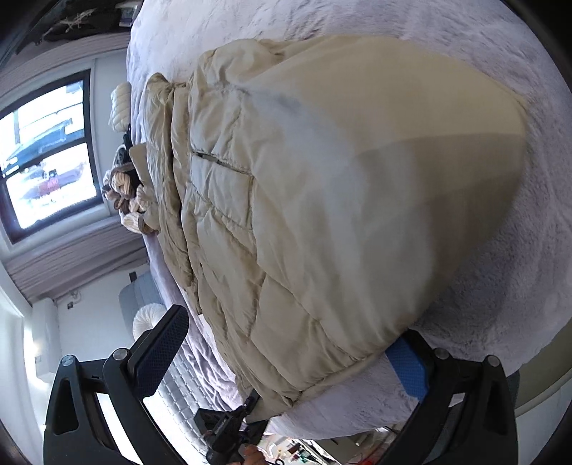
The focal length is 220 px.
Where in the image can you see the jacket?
(322, 215)

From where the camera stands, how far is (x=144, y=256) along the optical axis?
82.88 inches

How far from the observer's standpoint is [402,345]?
0.074m

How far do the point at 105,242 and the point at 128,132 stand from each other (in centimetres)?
131.7

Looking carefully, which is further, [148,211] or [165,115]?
[148,211]

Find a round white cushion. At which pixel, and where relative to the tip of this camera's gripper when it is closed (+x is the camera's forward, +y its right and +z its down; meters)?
(147, 318), offset (1.126, -0.919, 0.481)

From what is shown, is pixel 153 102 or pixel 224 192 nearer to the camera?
pixel 224 192

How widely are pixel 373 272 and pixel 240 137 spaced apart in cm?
8.9

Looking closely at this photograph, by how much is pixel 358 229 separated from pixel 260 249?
0.063m

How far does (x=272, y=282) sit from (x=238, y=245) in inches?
1.38

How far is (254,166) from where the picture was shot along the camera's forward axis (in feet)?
0.334

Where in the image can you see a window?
[47, 161]

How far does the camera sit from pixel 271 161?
0.300 ft

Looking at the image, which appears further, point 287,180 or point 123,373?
point 287,180

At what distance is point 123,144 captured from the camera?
33.58 inches

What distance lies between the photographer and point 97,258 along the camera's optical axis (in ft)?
5.366

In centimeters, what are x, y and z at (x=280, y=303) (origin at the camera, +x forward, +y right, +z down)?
(12.3, 0.0, 3.4)

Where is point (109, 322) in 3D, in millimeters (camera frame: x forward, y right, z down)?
(1472, -1572, 722)

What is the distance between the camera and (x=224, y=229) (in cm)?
14.9

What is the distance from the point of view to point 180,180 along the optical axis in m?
0.227
